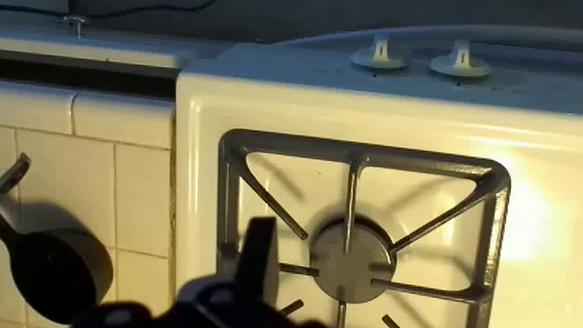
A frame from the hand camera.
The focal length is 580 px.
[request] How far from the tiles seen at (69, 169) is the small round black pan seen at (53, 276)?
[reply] ~109 mm
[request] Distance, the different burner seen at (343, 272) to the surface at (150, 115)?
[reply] ~234 mm
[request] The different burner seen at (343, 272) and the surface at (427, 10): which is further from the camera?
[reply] the surface at (427, 10)
